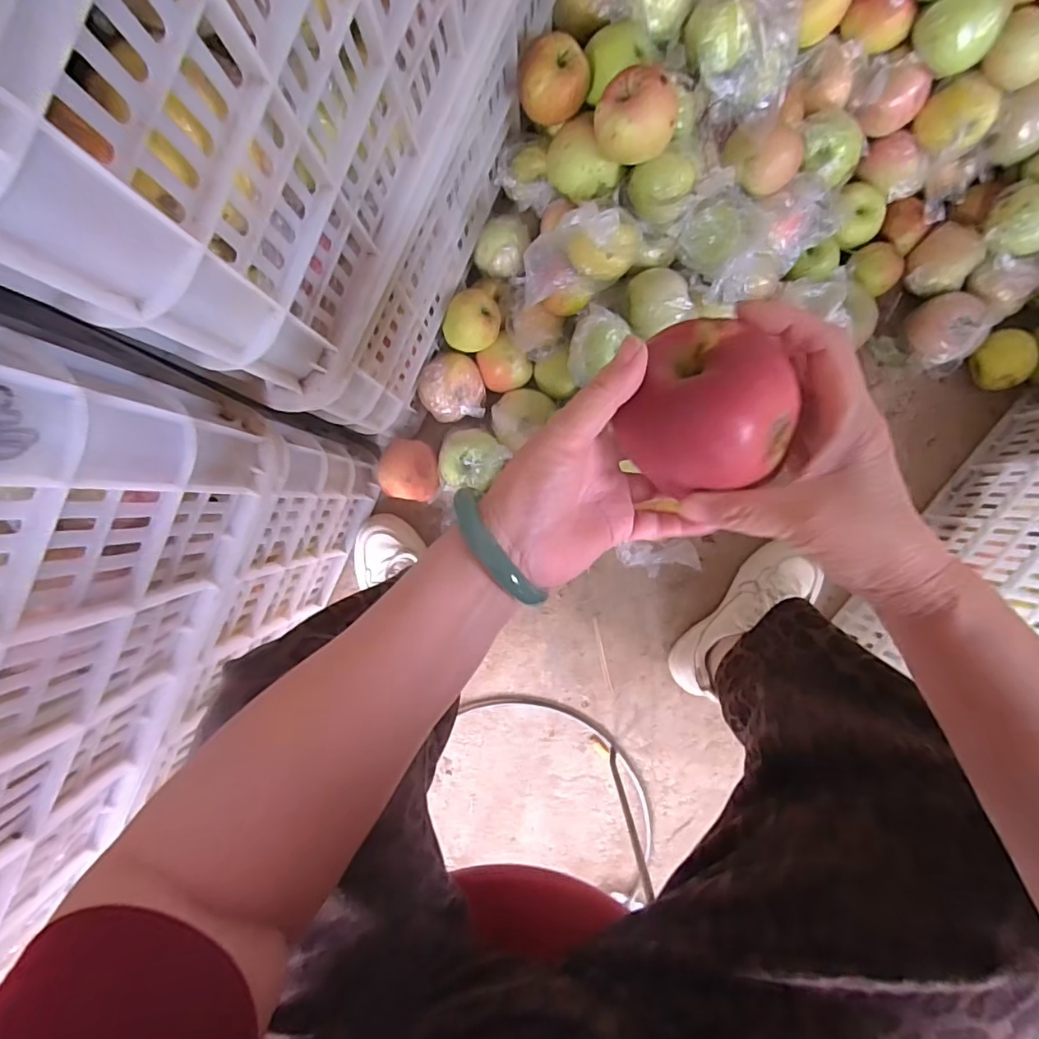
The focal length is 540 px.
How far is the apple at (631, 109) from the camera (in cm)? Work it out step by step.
Edge pixels: (635, 65), (635, 166)
Physical size ~ 9.2 cm
Size in the image = 166 - 65 = 101 px
Depth = focal length * physical size / size in the image = 540 * 9.2 / 101 = 49.2 cm
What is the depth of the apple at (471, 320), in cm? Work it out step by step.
Edge pixels: (472, 287), (471, 354)
Physical size ~ 7.8 cm
Size in the image = sqrt((472 - 471)**2 + (354 - 287)**2) = 67 px
Depth = focal length * physical size / size in the image = 540 * 7.8 / 67 = 62.9 cm
